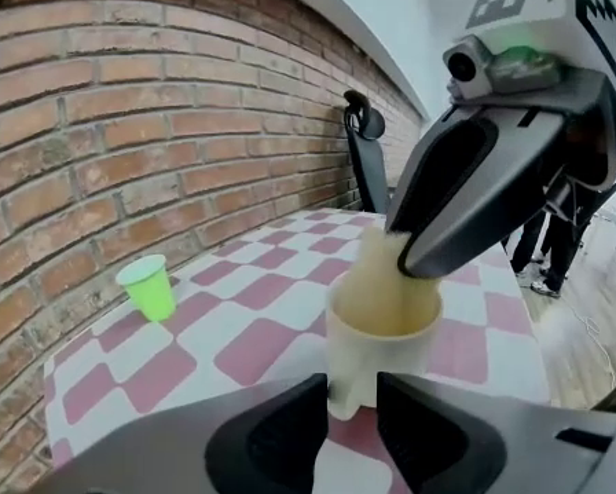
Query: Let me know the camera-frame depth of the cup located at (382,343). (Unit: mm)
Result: roughly 103 millimeters
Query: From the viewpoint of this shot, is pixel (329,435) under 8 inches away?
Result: yep
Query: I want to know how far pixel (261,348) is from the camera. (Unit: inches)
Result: roughly 8.6 inches
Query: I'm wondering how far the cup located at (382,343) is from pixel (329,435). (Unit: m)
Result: roughly 0.099 meters
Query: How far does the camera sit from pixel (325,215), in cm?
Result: roughly 67.2 centimeters
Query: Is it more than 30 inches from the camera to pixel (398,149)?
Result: yep
